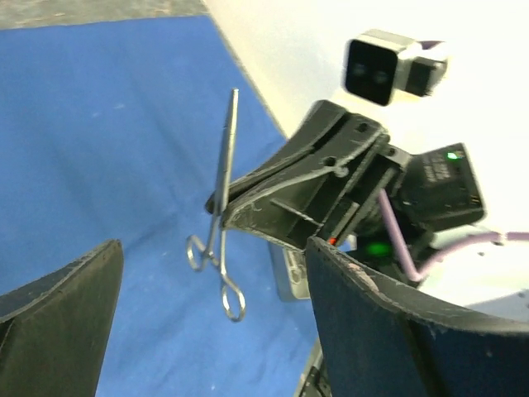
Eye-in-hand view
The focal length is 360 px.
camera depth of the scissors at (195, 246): 0.483 meters
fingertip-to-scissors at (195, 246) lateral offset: 0.026 meters to the left
